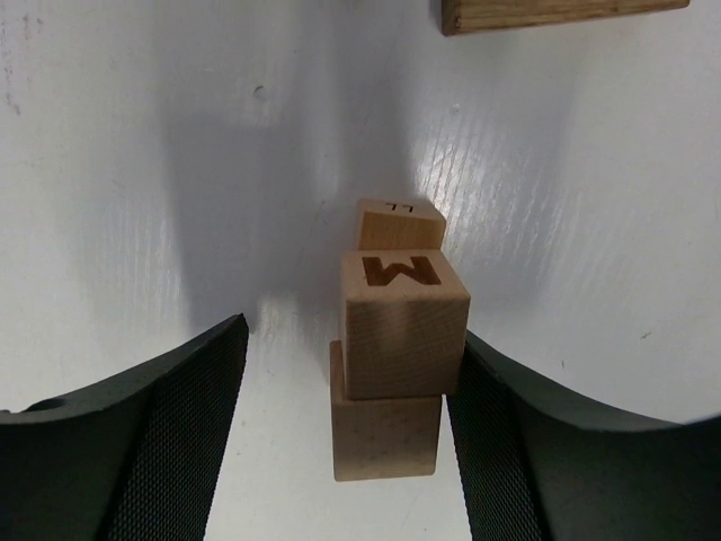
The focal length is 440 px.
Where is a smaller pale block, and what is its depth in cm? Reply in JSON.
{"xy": [389, 224], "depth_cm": 12.6}
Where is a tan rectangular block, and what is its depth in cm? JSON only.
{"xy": [384, 438], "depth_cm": 12.2}
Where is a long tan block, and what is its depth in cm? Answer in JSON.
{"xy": [464, 16], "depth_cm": 10.5}
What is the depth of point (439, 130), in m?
0.129
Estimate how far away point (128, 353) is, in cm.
15.5
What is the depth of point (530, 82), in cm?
12.6
